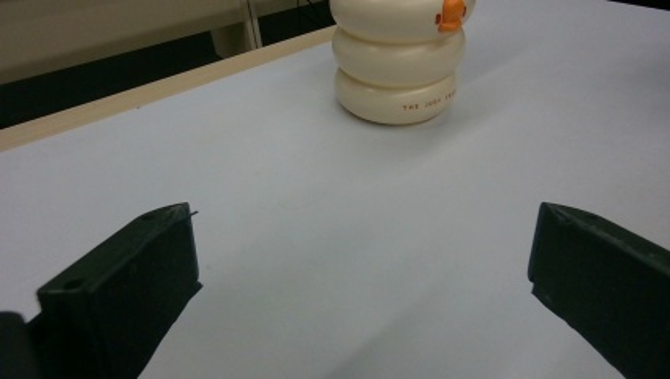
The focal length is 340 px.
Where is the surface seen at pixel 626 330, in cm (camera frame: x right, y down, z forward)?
(5.7, 2.8, 6.7)

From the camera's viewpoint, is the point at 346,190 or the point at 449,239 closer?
the point at 449,239

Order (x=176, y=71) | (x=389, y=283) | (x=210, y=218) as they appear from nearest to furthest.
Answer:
(x=389, y=283)
(x=210, y=218)
(x=176, y=71)

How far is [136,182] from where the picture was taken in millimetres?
243

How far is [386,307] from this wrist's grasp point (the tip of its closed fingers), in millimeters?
75

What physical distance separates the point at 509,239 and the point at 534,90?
19.2 cm

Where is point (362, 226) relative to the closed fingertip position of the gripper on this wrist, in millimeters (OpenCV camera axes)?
(7, 15, 92)

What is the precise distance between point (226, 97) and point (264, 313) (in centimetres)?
23.5

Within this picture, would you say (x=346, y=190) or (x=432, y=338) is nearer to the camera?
(x=432, y=338)

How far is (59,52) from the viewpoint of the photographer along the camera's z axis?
1216 mm

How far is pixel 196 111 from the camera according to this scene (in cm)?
31.5

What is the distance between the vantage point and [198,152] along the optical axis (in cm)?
26.7

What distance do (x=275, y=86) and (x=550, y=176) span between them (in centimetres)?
25.3

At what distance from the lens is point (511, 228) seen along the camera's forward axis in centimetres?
20.0

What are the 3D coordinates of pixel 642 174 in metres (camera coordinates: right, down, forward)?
(0.206, -0.010, 0.228)

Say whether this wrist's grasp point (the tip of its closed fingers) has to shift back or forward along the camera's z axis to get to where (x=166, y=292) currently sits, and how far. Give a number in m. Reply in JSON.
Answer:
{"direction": "back", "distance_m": 0.039}

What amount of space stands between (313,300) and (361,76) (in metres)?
0.164

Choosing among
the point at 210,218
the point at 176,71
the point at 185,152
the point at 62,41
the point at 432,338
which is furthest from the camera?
the point at 176,71

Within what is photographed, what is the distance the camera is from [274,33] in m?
2.154

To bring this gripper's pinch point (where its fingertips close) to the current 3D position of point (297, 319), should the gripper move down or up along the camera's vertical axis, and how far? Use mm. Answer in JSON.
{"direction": "down", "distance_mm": 55}

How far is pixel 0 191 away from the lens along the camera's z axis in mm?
241

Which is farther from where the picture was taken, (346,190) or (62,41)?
(62,41)

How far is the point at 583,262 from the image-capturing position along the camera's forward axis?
7.4cm

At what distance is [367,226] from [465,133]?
0.126 metres

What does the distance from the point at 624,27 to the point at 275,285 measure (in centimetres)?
51.7

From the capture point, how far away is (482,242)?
0.635 ft

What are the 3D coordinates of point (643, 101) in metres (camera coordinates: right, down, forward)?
(0.266, -0.076, 0.293)
